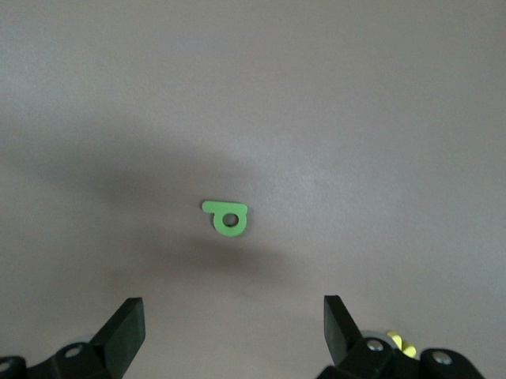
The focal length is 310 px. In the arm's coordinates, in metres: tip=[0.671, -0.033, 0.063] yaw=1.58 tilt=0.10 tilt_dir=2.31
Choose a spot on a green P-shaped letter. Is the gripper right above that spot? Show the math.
Green P-shaped letter: pixel (225, 218)
Where the gripper would land: (232, 265)
Offset right in the image ~ -0.005 m
Offset up in the image ~ 0.036 m
Image right, in the arm's axes = (cos(yaw), sin(yaw)) = (cos(1.58), sin(1.58)) = (-0.009, 1.000)
Image up, in the arm's axes = (-sin(yaw), cos(yaw)) = (-1.000, -0.009)
Move = offset right * image right + offset up * image up = -0.005 * (-0.009, 1.000) + 0.036 * (-1.000, -0.009) = (-0.036, -0.005) m
New position = tip + move = (0.671, -0.033) + (-0.036, -0.005) = (0.635, -0.038) m
Distance to move = sqrt((-0.036)**2 + (-0.005)**2) = 0.036 m
Lined up (within 0.02 m)? 0.036 >= 0.02, so no
